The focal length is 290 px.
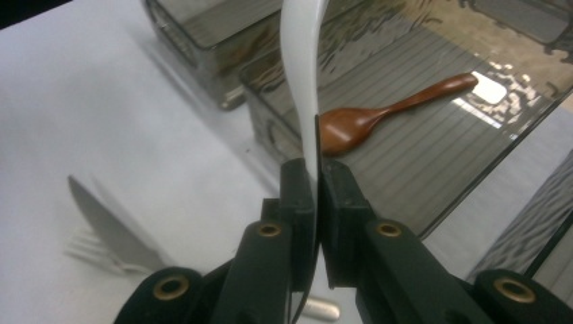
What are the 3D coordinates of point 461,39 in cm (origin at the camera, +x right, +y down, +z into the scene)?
(18.7, -13.1, 31.1)

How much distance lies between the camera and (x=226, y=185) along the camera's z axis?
0.801 ft

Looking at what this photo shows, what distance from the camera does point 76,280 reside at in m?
0.212

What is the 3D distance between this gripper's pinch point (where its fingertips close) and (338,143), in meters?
0.137

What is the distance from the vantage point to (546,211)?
22.0cm

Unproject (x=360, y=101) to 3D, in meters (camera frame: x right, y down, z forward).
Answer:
(0.070, -0.057, 0.277)

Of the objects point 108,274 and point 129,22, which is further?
point 129,22

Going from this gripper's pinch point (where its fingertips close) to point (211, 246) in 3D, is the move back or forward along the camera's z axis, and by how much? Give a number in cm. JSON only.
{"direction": "forward", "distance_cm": 10.8}

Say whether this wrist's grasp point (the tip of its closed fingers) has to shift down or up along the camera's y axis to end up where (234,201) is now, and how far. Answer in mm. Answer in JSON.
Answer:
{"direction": "down", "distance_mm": 25}

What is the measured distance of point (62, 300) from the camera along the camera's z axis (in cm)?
20.6

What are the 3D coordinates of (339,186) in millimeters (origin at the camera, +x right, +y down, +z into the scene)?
(14, 6, 74)

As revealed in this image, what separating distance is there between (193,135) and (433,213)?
21.2cm

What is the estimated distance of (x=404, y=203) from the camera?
0.748ft

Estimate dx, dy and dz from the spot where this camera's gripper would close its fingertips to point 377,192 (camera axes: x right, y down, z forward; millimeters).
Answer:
(64, 17, 121)

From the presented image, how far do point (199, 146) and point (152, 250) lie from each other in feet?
0.313

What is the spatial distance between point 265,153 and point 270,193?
0.039 meters

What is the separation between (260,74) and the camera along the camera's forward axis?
21.7 cm

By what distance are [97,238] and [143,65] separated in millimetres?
186

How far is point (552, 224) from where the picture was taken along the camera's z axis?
0.701ft

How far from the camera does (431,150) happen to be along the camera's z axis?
250 millimetres

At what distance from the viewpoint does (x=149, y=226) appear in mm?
230

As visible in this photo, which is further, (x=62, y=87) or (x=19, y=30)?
(x=19, y=30)

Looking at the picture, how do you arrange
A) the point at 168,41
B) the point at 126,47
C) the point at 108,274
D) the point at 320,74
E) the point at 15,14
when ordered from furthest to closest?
the point at 15,14
the point at 126,47
the point at 168,41
the point at 320,74
the point at 108,274

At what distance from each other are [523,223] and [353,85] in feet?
0.585

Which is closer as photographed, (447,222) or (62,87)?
(447,222)

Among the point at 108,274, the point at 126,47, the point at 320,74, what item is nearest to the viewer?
the point at 108,274

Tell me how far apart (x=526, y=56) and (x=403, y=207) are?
200 mm
